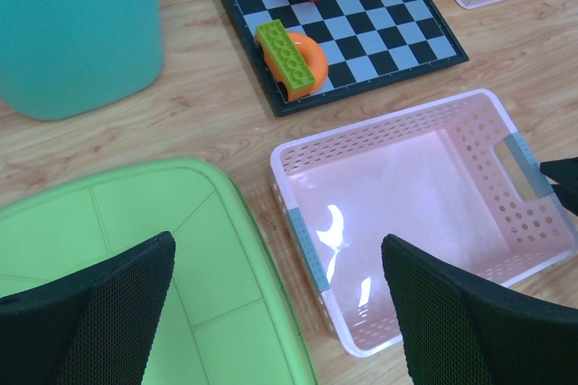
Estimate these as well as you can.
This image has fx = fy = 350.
**Question:** Along the approach vector, what's the offset from the TCP to the green container @ (228,340)? Use inches. Just the number.
**Answer:** 0.4

**Question:** Estimate how much forward motion is left before the fingertips draw level with the pink container @ (400,174). Use inches. Just the number.
**Answer:** 9.2

**Question:** From the wrist camera, does the green container @ (228,340) show up left or right of the gripper?
**Answer:** left

**Question:** lateral delta fingertips to the pink container @ (400,174)
Use inches. Just the number. Count right as positive.
**Answer:** 6.2

